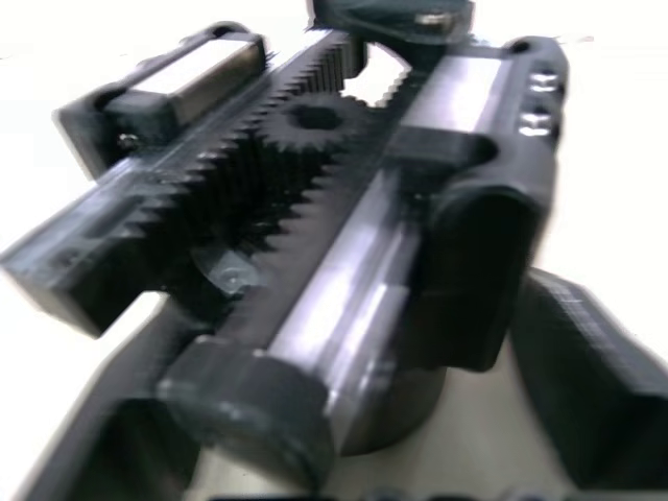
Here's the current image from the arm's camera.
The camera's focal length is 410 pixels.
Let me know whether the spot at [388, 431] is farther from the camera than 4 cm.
Yes
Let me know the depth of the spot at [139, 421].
6.1 cm
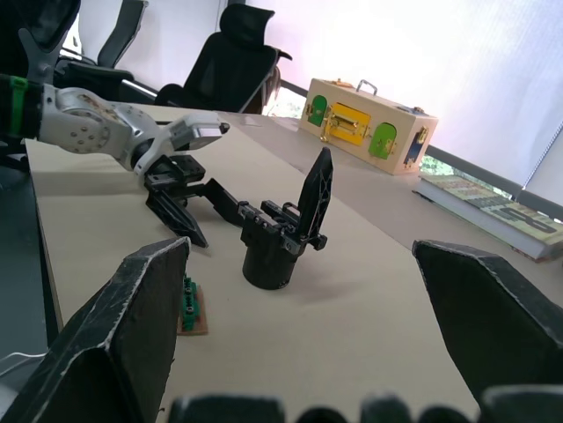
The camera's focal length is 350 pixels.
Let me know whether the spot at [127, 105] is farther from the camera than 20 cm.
Yes
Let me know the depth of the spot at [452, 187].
66.4 cm
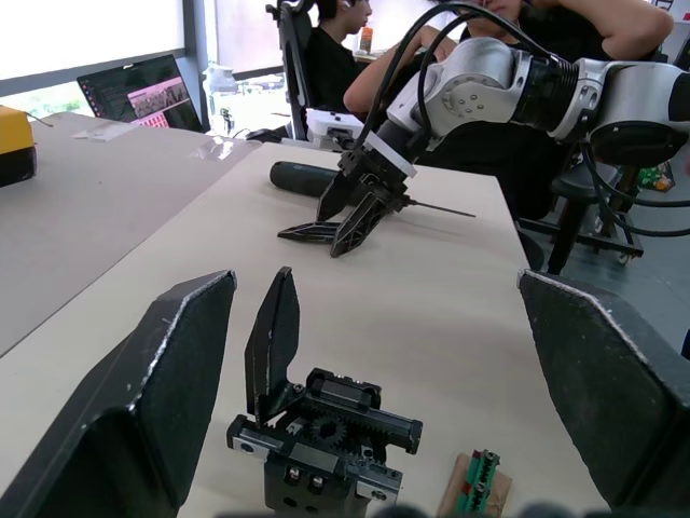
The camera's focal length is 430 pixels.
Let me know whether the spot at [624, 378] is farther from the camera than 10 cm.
No
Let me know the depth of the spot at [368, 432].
19.1 cm
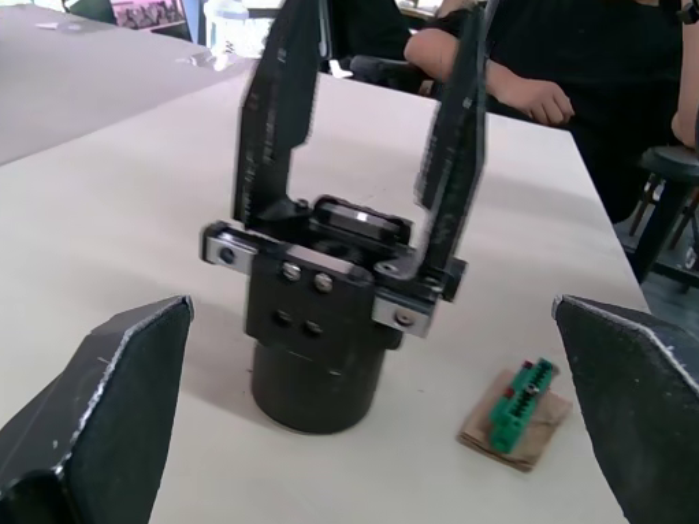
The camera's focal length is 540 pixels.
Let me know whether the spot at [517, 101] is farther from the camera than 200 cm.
No
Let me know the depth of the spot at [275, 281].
15.3 cm
